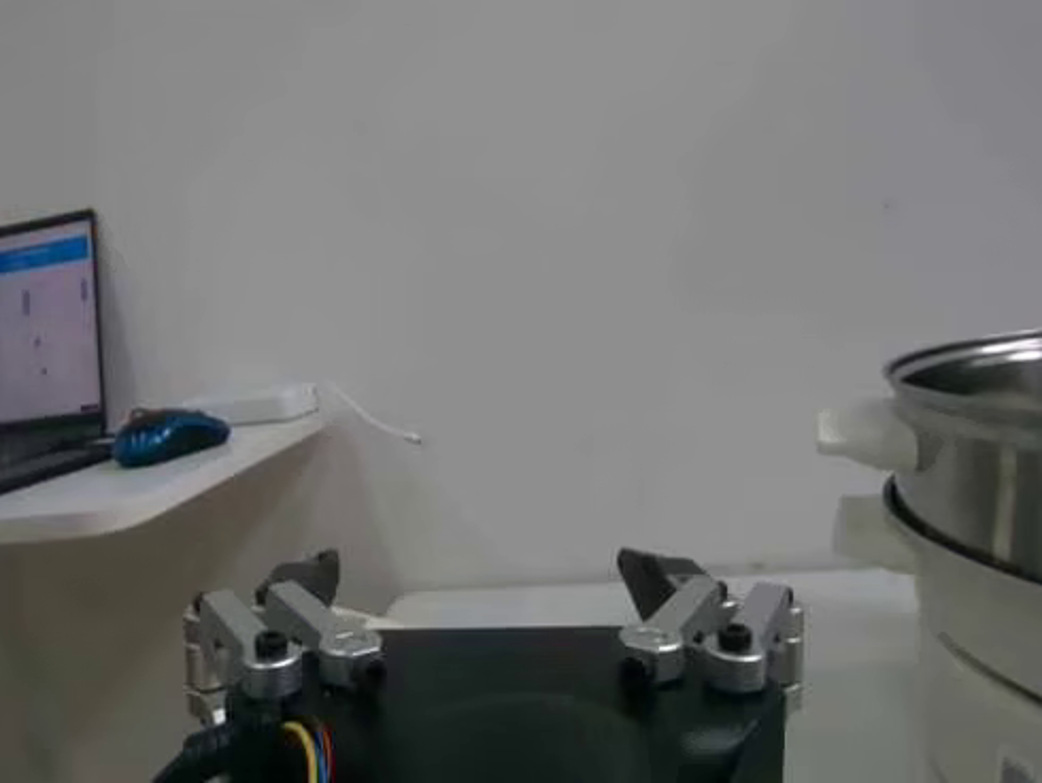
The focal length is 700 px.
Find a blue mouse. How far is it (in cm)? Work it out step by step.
Location: (166, 432)
Endpoints: (114, 441), (228, 430)
Size in the image = sqrt((228 - 114)^2 + (441 - 430)^2) = 115 px
Actual size: about 8.4 cm
Depth = focal length * actual size / size in the image = 700 * 8.4 / 115 = 51.1 cm
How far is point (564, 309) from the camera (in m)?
0.67
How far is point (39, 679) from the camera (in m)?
0.86
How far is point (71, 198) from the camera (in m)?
0.76
